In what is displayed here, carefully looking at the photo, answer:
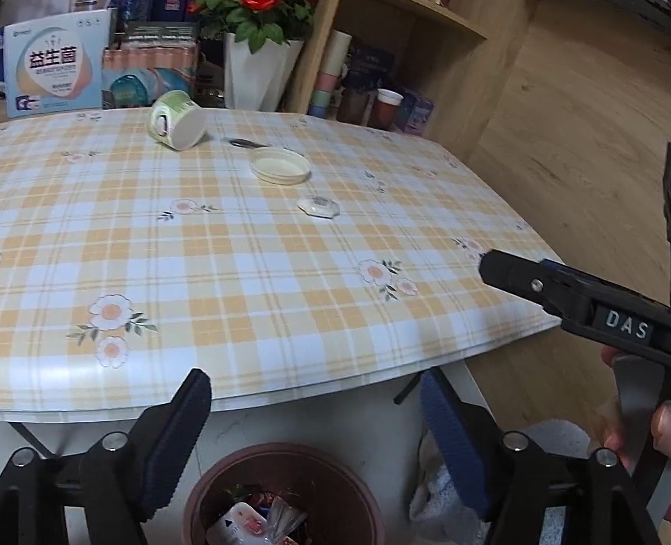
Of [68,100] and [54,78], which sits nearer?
[54,78]

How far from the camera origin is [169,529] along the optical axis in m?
0.461

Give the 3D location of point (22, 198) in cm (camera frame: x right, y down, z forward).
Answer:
(-38.1, -9.4, 28.9)

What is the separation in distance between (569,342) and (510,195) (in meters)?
0.411

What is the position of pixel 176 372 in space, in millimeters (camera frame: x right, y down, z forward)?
(-118, 74, 232)

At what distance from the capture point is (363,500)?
1.316 feet

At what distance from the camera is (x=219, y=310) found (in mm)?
279

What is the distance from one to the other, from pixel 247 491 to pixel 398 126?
98.6cm

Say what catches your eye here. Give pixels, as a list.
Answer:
- brown trash bin [197, 526]
- clear crinkled wrapper [285, 515]

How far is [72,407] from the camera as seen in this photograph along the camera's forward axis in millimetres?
188

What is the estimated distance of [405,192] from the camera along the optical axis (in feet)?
1.834

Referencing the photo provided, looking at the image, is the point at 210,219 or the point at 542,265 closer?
the point at 542,265

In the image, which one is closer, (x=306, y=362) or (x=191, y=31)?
(x=306, y=362)

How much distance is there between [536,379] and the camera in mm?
762

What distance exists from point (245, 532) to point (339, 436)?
33.6 centimetres

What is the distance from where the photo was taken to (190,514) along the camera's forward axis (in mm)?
313

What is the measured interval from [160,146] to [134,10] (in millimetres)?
480

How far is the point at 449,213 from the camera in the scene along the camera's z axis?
55.7cm
